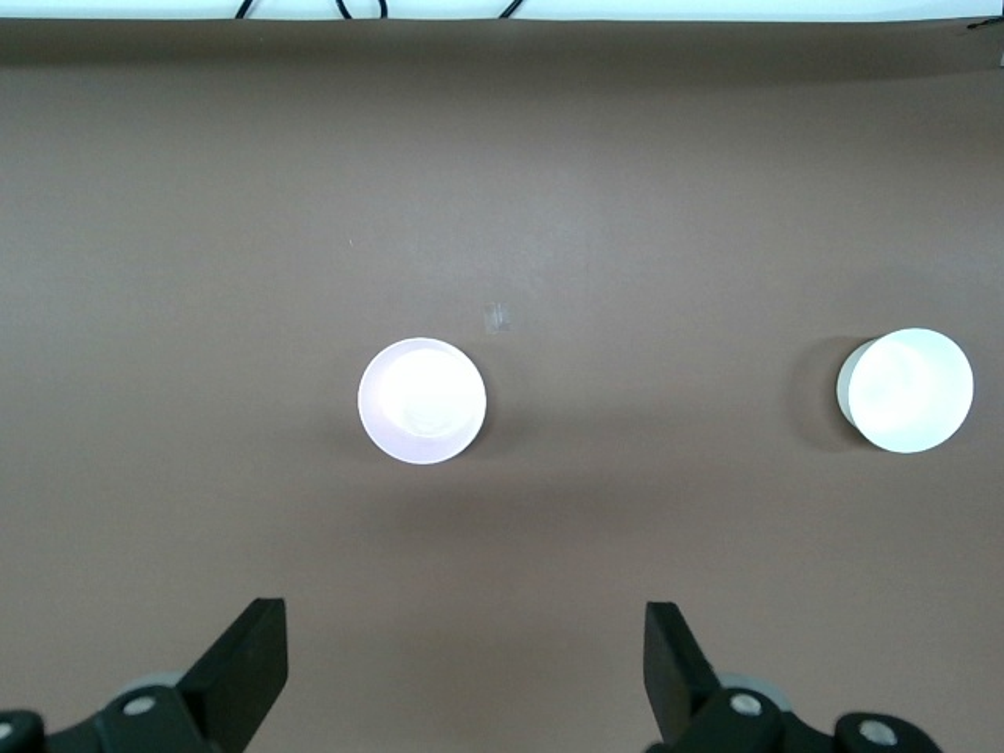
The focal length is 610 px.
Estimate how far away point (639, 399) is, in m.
0.609
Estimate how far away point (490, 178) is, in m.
0.588
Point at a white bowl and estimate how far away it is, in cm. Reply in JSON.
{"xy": [424, 400], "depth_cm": 60.6}
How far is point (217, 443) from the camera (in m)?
0.614
